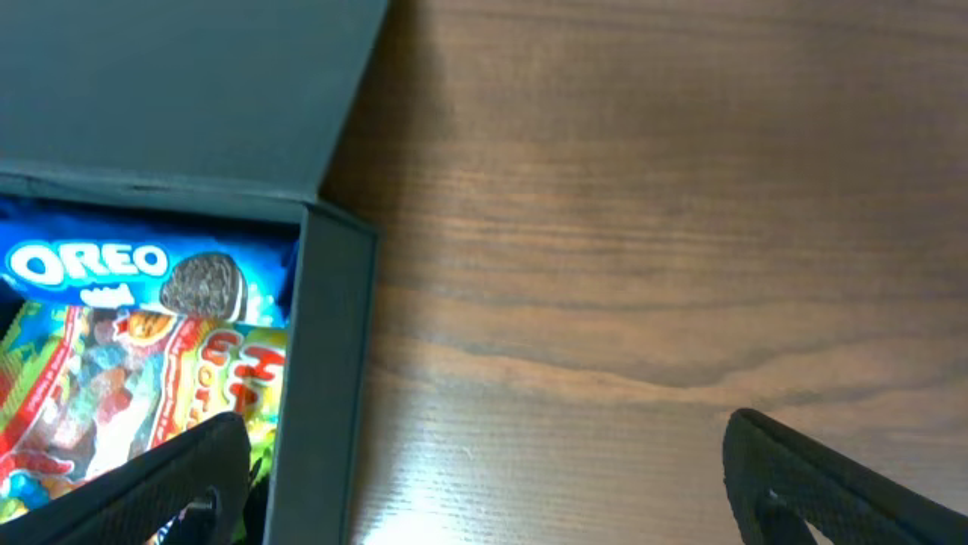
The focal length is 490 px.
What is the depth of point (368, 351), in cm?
25.3
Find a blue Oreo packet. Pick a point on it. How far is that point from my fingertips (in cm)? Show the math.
Where the fingertips would meet: at (478, 450), depth ~ 9.5 cm
Blue Oreo packet: at (96, 258), depth ~ 22.4 cm
Forward = object depth - fingertip depth = 22.4 - 9.5 = 12.9 cm
Right of the fingertips ~ -17.6 cm
Down from the fingertips ~ -4.0 cm
Straight-line distance = sqrt(forward**2 + right**2 + down**2) = sqrt(12.9**2 + (-17.6)**2 + (-4.0)**2) = 22.2 cm
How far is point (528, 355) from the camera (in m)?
0.25
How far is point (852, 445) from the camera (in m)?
0.23
